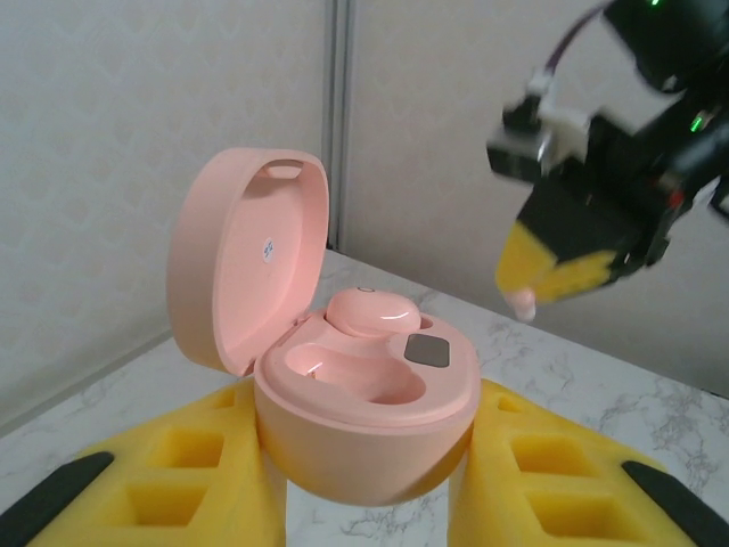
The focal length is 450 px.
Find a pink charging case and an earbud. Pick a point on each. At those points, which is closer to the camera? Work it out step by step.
Pink charging case: at (365, 433), depth ≈ 6.0 cm
Earbud: at (523, 301), depth ≈ 26.7 cm
Compare the depths: 6.0 < 26.7
Closer: pink charging case
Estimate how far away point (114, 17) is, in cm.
42.1
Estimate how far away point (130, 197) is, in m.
0.50
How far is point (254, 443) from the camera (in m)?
0.07
